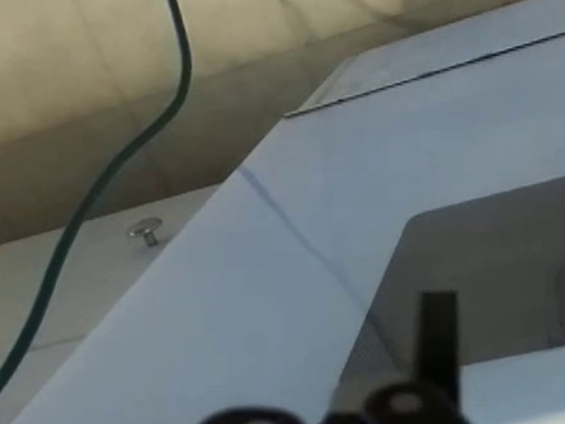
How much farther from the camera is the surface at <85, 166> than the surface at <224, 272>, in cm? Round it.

about 71 centimeters

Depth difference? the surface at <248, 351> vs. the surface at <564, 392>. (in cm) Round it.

about 20 centimeters

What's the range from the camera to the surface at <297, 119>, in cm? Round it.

about 76 centimeters

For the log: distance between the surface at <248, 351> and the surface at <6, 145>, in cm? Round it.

about 91 centimeters

